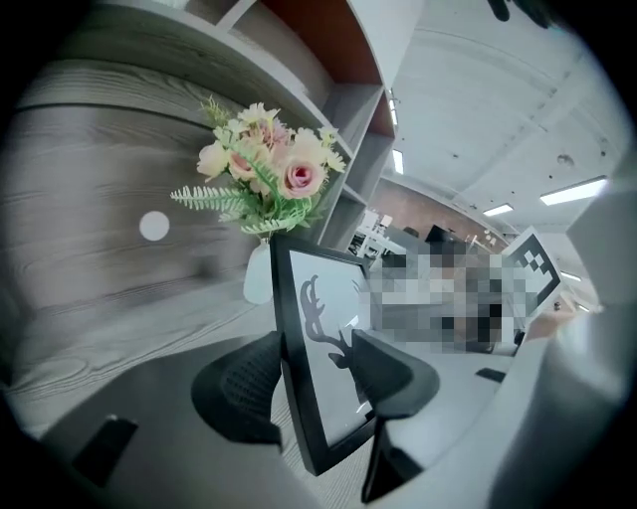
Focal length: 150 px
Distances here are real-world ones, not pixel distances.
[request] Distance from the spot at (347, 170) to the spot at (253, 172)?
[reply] 251 millimetres.
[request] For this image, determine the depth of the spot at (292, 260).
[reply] 128 millimetres.
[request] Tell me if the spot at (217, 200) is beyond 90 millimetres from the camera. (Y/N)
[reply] Y.
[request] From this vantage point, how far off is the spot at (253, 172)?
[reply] 123 millimetres.
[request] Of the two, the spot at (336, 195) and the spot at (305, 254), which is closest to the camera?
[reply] The spot at (305, 254).
